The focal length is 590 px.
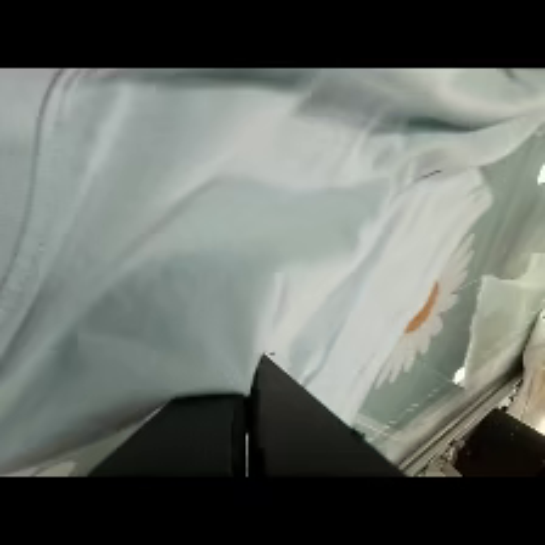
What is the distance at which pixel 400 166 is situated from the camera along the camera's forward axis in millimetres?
272

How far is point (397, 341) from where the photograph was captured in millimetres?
372

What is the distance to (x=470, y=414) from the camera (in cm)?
58.5

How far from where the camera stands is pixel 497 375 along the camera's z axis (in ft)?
2.039

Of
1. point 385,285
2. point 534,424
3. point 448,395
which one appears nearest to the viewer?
point 385,285

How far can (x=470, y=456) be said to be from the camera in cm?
57.6

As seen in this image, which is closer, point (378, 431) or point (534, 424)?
point (378, 431)

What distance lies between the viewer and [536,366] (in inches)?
26.27

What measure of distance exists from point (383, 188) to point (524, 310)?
37.9 cm

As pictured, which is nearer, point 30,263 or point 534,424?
point 30,263

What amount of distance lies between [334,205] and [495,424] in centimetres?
43.7

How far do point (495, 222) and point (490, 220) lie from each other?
12 mm

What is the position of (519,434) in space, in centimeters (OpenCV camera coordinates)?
(25.9, 14.9, 57.0)

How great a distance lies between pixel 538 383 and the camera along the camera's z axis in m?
0.673

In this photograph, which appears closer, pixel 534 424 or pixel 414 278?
pixel 414 278

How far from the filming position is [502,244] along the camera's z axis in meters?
0.438

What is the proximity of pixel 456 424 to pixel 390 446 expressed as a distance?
13.7cm

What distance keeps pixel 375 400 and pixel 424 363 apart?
62mm

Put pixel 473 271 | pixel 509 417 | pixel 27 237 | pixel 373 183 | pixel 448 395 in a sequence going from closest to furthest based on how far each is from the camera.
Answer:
pixel 27 237
pixel 373 183
pixel 473 271
pixel 448 395
pixel 509 417

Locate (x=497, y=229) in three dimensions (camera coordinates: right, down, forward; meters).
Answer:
(0.173, -0.037, 0.414)

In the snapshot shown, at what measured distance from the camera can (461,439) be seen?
0.567 metres

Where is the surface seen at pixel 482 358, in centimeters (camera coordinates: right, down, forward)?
(21.5, 7.2, 54.8)

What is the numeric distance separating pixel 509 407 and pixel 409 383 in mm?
340
